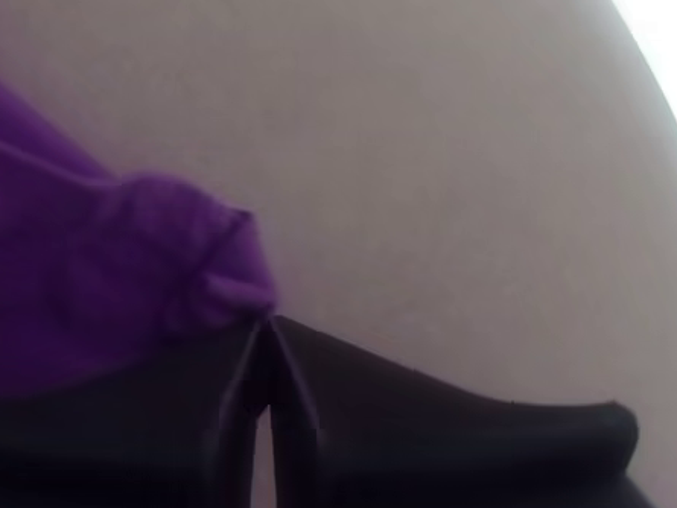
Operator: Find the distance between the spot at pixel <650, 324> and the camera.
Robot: I'd estimate 6.2 in.
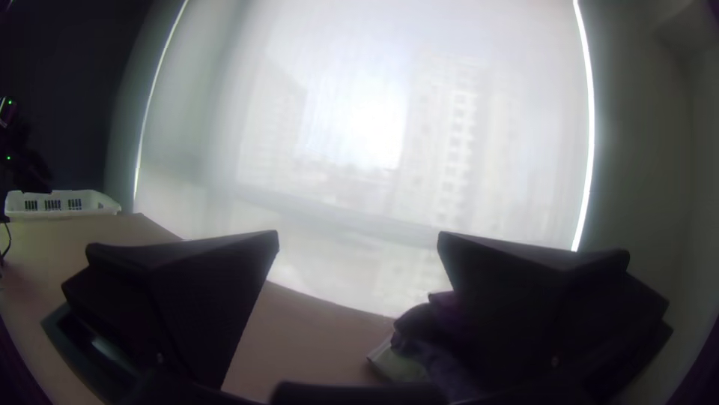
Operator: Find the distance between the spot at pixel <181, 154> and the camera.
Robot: I'd estimate 34.6 in.
